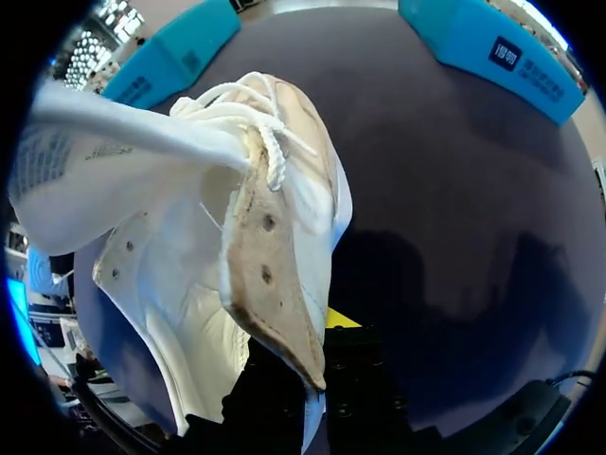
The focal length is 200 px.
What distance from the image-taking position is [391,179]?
151 mm

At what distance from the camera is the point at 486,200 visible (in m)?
0.133

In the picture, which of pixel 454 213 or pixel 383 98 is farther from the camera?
pixel 383 98

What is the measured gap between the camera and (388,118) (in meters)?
0.161

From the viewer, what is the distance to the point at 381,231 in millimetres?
145

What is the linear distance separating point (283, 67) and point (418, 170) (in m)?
0.221

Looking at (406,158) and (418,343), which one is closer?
(418,343)

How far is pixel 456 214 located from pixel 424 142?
0.072m

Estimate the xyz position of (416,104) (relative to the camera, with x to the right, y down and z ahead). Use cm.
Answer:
(10.6, -13.6, 16.0)

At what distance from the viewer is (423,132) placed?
15.3 centimetres

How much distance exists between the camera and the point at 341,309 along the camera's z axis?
14.0cm

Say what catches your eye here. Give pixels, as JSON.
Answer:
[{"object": "shoe", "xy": [227, 247]}]

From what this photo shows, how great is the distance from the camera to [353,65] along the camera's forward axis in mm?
182

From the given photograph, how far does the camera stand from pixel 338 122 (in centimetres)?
16.8

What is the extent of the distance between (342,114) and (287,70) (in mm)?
119

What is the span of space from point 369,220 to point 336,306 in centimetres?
7.0

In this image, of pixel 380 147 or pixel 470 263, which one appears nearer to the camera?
pixel 470 263

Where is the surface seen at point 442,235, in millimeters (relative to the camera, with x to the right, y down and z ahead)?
(101, 2, 136)
